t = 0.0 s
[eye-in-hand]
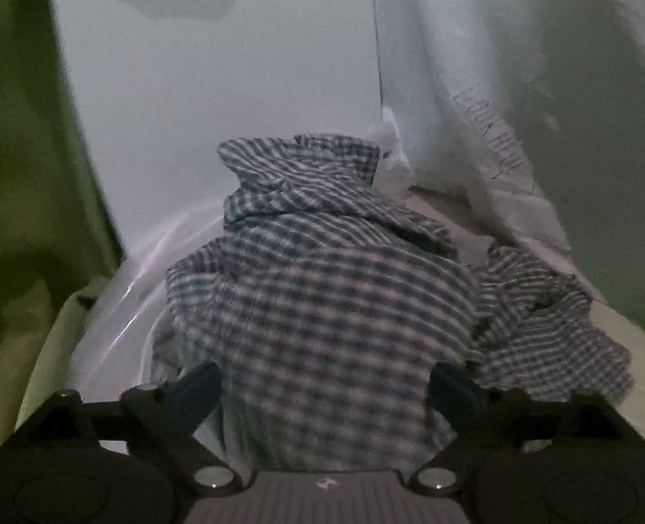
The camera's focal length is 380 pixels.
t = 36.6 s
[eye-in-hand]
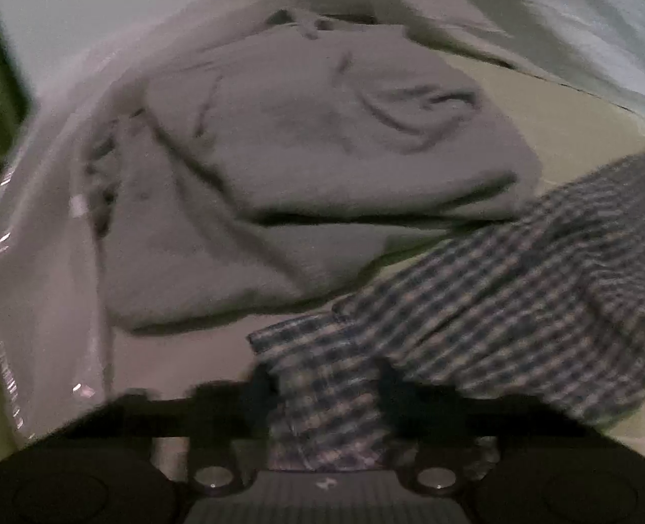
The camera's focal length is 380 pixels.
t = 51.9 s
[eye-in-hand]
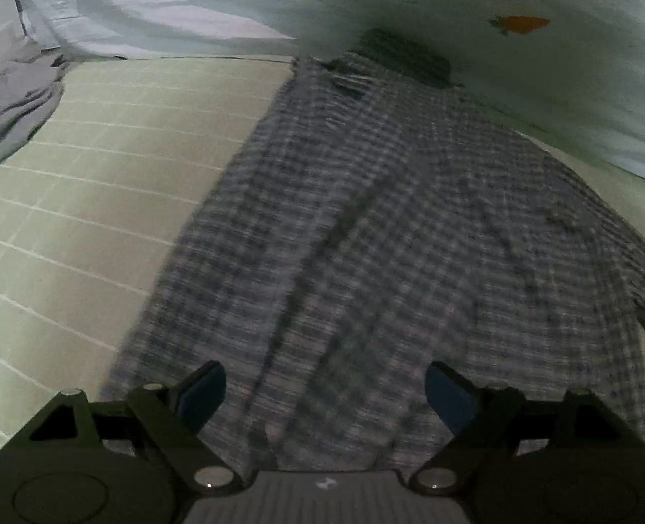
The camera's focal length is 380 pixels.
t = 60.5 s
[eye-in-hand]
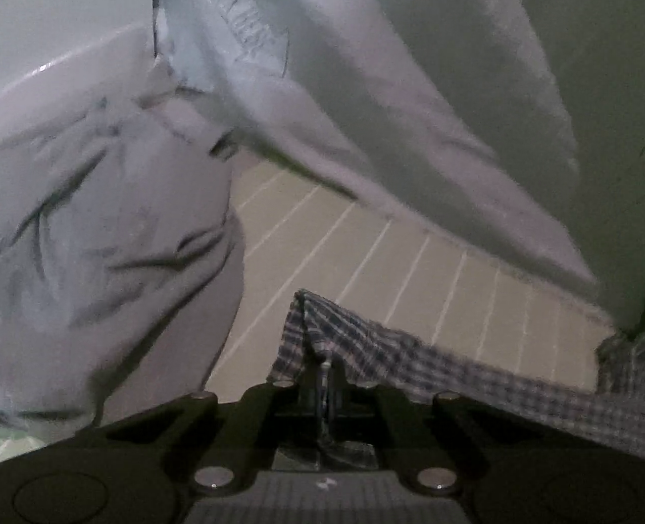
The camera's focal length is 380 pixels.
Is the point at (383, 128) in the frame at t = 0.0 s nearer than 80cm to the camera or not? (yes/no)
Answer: Yes.
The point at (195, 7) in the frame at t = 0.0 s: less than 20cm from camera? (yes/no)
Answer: No.
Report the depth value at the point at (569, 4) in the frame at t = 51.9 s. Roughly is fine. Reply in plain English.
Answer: It's about 27cm away.
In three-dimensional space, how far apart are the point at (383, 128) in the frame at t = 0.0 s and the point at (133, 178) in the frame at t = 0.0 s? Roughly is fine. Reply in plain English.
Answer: Around 31cm.
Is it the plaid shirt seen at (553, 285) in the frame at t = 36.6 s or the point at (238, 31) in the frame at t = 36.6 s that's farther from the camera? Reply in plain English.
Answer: The point at (238, 31) in the frame at t = 36.6 s is further away.
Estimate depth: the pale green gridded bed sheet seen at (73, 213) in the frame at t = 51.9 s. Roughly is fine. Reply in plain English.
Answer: Close to 27cm.
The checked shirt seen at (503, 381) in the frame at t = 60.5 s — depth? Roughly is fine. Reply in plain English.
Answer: Estimated at 24cm.
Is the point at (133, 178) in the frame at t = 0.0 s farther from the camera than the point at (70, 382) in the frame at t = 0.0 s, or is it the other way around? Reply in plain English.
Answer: The point at (133, 178) in the frame at t = 0.0 s, by depth.
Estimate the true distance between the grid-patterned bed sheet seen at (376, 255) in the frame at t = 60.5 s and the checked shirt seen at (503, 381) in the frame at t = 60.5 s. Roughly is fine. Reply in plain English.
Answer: Somewhere around 14cm.
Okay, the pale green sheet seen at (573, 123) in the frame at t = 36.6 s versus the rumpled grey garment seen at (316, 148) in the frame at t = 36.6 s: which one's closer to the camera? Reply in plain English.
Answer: The rumpled grey garment is in front.
